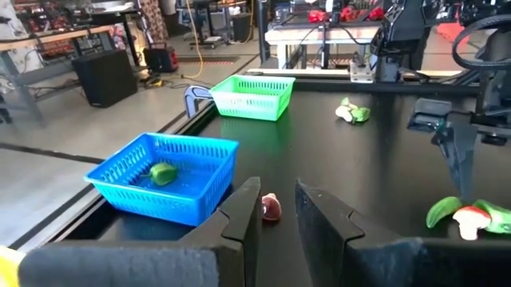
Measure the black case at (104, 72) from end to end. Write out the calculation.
Actual size ≈ 60.1 cm
Opposite edges: (96, 53), (117, 101)
Apparent size = √((117 − 96)² + (101 − 53)²) = 52 px
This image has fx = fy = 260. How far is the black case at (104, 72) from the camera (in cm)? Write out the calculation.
Depth = focal length × actual size / apparent size = 260 × 60.1 / 52 = 300.5 cm
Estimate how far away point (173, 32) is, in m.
5.48
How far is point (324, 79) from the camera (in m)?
0.68
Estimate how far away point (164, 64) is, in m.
4.19
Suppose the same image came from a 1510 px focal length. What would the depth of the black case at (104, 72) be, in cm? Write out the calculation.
Depth = focal length × actual size / apparent size = 1510 × 60.1 / 52 = 1745.2 cm
